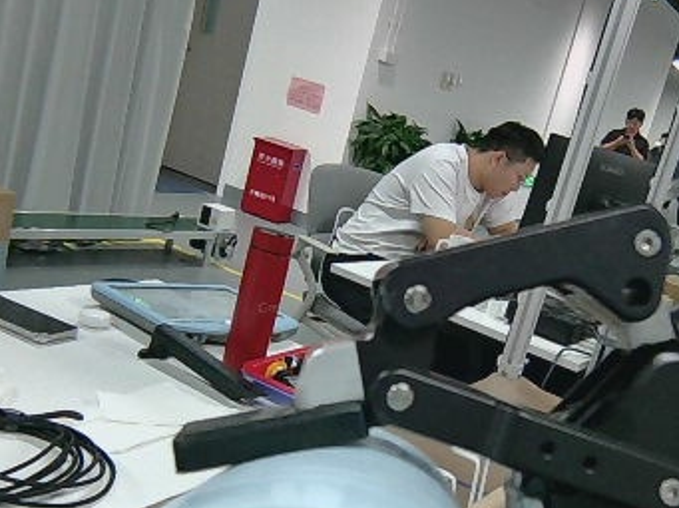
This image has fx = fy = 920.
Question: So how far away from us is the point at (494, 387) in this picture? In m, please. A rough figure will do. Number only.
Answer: 1.38

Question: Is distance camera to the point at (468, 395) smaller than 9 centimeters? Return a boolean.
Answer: False

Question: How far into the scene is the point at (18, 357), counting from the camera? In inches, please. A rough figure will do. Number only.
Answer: 49

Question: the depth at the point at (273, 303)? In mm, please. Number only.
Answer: 1396

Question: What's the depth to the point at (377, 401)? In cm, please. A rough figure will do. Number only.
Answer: 17

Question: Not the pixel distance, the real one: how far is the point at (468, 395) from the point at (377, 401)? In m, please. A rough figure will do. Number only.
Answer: 0.02

